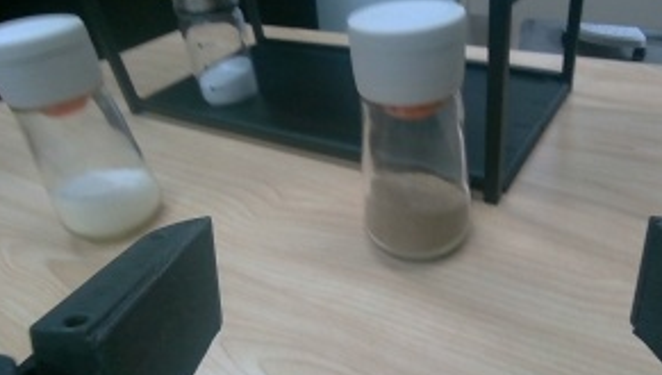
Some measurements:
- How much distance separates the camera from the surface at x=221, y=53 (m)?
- 0.475 metres.
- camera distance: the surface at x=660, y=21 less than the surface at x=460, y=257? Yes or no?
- No.
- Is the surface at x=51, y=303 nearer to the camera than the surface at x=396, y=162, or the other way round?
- The surface at x=396, y=162.
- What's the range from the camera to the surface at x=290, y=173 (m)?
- 0.403 metres.
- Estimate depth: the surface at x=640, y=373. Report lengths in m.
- 0.215 metres.
